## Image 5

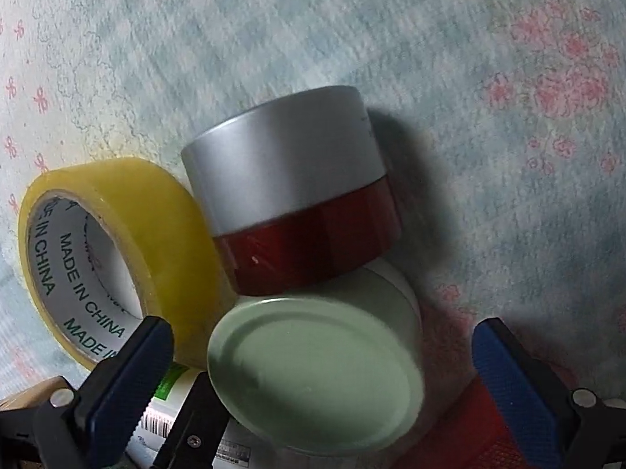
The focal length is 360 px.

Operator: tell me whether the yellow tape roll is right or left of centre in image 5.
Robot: left
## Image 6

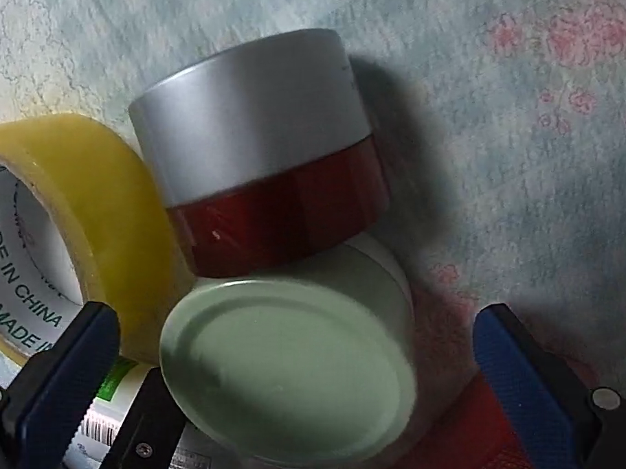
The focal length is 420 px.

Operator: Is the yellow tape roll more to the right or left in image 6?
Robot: left
